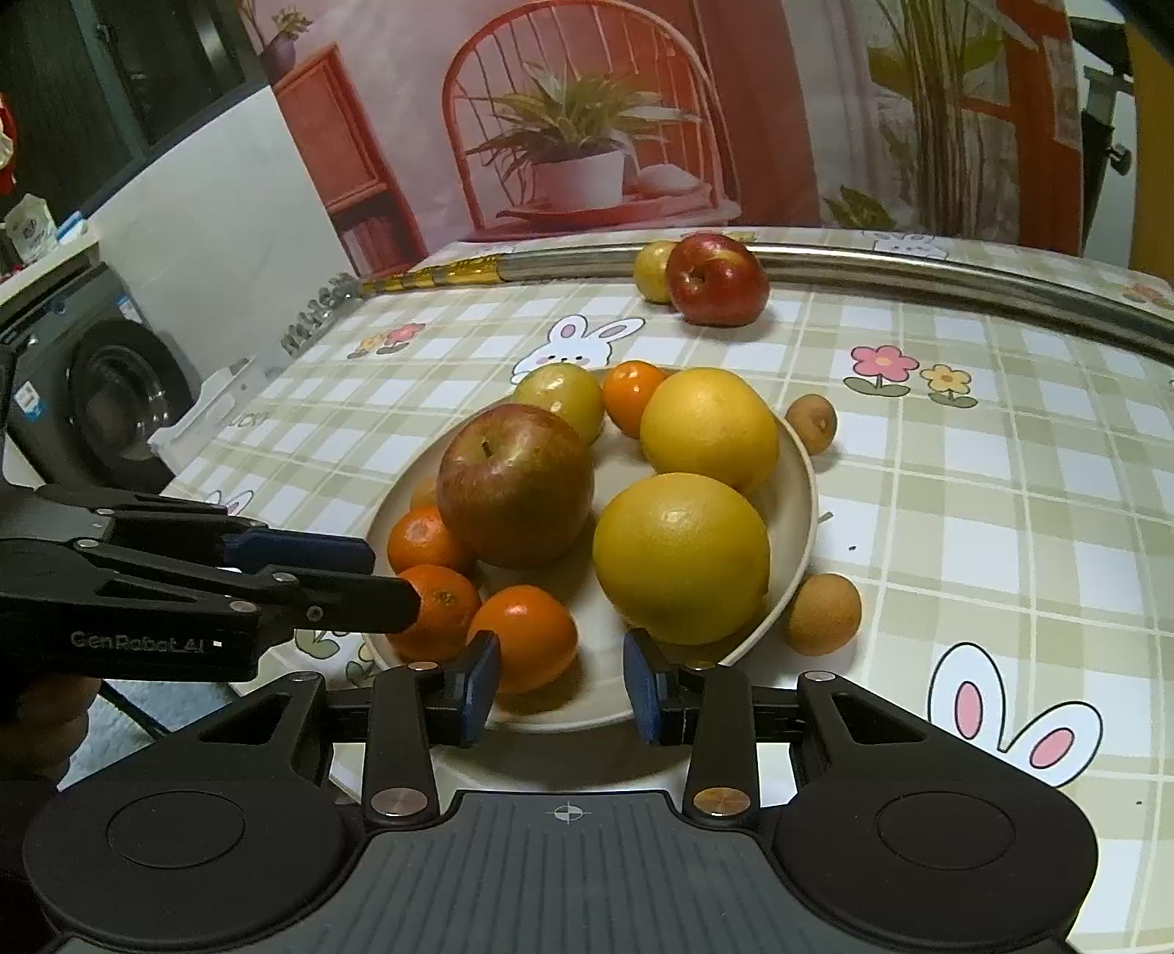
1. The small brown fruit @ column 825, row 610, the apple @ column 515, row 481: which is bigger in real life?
The apple.
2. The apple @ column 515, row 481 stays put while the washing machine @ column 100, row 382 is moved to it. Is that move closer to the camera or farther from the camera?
Closer.
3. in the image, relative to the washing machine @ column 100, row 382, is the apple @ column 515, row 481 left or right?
Right.
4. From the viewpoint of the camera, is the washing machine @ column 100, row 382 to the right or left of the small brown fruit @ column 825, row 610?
Left.
